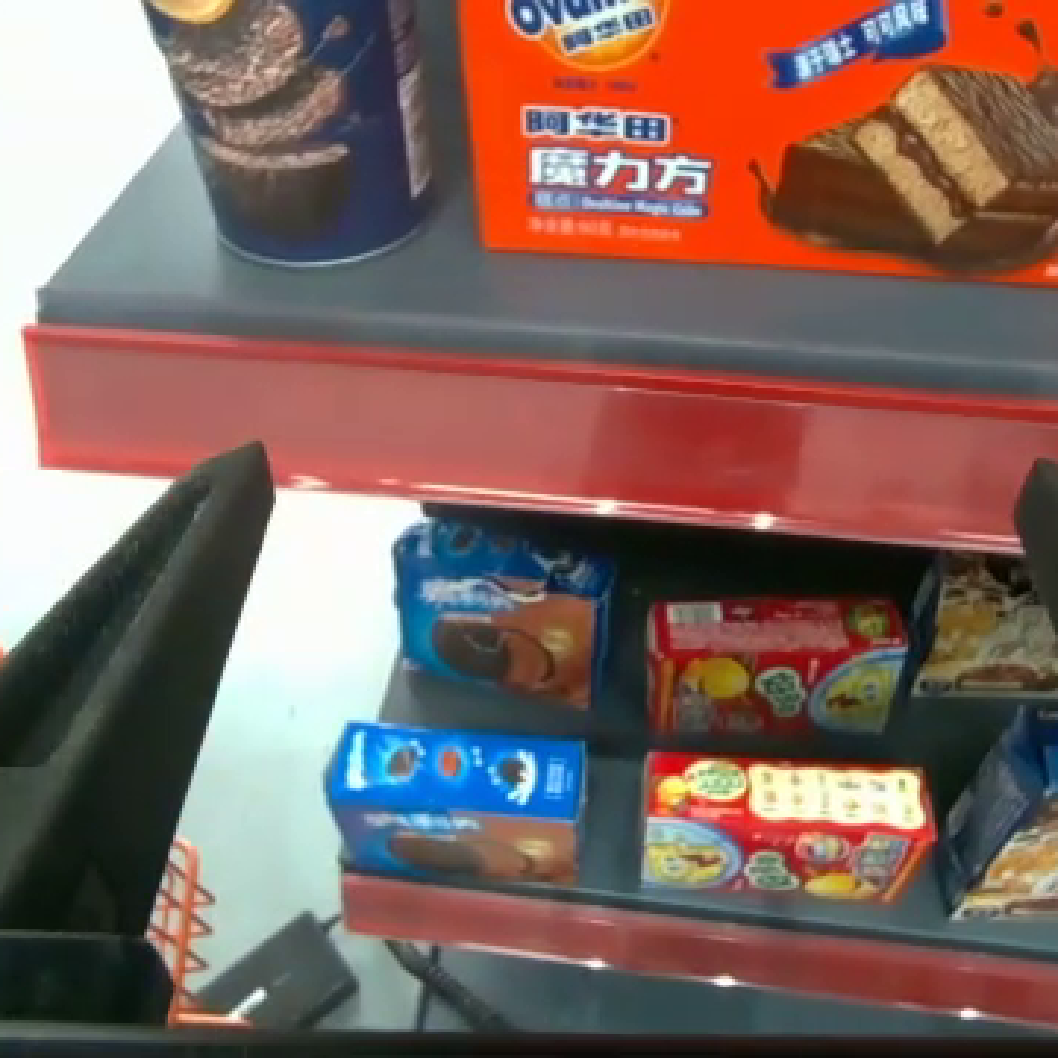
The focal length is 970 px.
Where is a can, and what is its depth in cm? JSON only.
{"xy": [295, 72], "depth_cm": 22.9}
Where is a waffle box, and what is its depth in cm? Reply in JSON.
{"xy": [883, 136], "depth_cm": 23.0}
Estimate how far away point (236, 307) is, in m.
0.26
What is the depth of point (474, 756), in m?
0.52
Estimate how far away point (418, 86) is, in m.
0.25
